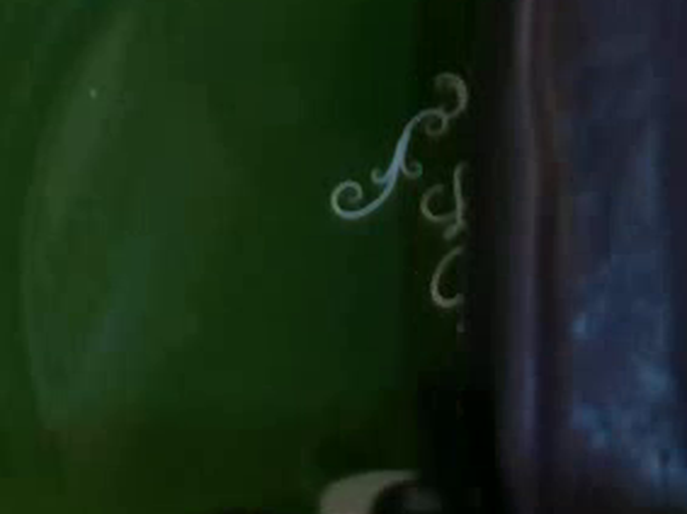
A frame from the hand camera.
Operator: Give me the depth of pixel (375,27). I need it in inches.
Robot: 8.7 inches
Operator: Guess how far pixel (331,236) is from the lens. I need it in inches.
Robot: 8.5 inches
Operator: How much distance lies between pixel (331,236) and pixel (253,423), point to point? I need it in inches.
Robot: 1.2 inches
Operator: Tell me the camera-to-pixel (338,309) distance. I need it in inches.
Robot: 8.5 inches
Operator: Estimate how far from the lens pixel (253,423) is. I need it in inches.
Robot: 8.4 inches
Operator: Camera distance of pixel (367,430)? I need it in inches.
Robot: 8.3 inches
